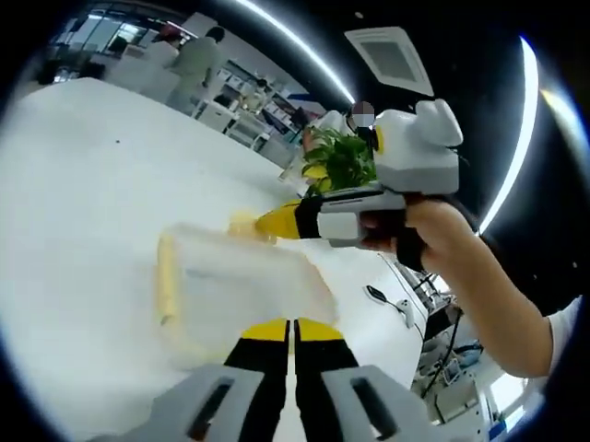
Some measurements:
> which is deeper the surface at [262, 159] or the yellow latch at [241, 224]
surface at [262, 159]
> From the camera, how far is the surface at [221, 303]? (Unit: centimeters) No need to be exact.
19
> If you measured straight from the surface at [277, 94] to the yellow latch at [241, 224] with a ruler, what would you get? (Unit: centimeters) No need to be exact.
608
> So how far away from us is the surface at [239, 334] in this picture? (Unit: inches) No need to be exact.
7
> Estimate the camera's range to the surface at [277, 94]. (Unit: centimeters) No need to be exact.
478
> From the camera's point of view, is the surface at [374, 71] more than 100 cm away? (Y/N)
Y
